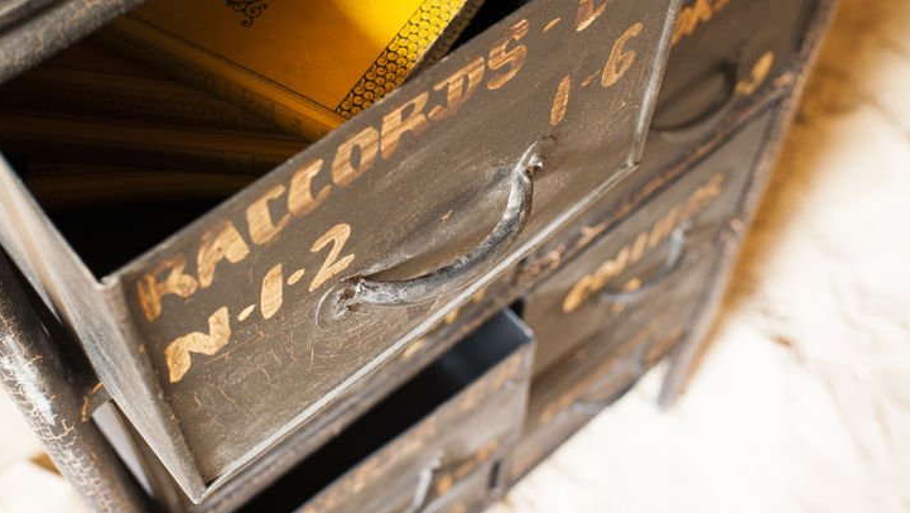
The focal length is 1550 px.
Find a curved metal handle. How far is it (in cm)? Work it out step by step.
Position in the image: (455, 268)
Edges: (333, 316), (540, 167)
Size in the image = √((540 − 333)² + (316 − 167)²) = 255 px
Actual size ≈ 9.1 cm
Depth = focal length × actual size / size in the image = 1550 × 9.1 / 255 = 55.3 cm
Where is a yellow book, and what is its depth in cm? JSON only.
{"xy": [308, 18], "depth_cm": 62.8}
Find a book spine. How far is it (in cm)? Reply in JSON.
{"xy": [138, 144], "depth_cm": 60.9}
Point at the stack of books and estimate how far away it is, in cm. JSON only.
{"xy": [236, 63], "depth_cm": 60.5}
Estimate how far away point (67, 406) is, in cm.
57.1
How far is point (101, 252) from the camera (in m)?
0.617
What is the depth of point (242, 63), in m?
0.607
